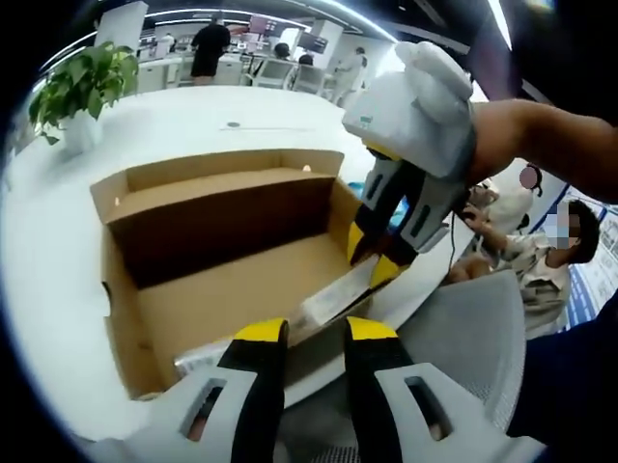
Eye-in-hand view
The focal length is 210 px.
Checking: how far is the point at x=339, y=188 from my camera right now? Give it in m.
0.275 m
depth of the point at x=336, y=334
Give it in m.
0.220 m
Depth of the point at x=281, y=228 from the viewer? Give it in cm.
27.3 cm
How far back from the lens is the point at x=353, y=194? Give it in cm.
26.2 cm
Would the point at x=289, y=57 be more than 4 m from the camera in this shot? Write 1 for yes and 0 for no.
0
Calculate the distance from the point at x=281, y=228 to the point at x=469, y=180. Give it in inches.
8.9 in
